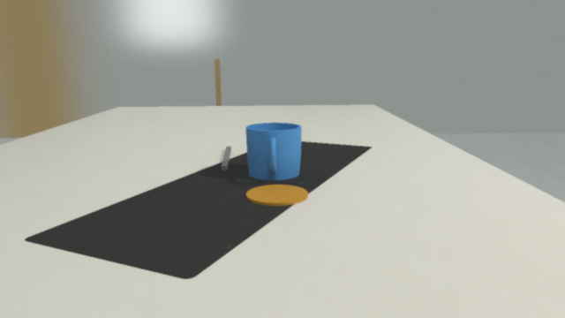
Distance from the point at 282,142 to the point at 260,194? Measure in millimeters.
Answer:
approximately 113 mm
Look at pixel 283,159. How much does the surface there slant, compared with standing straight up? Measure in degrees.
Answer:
approximately 3°
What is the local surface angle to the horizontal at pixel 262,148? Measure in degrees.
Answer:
approximately 88°
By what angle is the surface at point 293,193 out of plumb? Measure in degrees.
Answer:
approximately 90°
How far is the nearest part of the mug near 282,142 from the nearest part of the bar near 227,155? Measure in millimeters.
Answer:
approximately 45 mm
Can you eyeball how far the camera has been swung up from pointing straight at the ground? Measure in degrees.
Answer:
approximately 77°
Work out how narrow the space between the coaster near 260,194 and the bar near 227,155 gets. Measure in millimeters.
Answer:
approximately 136 mm
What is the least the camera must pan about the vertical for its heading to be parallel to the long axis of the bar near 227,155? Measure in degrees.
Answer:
approximately 4°
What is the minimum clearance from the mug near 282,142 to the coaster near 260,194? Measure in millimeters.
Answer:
approximately 22 mm
